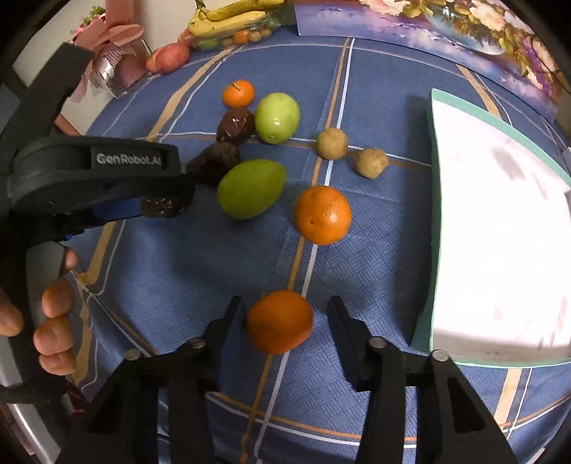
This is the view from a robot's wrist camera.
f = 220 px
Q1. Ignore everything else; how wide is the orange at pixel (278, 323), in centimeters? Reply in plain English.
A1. The breadth of the orange at pixel (278, 323) is about 3.7 cm.

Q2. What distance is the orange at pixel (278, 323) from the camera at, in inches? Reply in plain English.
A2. Looking through the camera, the orange at pixel (278, 323) is about 4.1 in away.

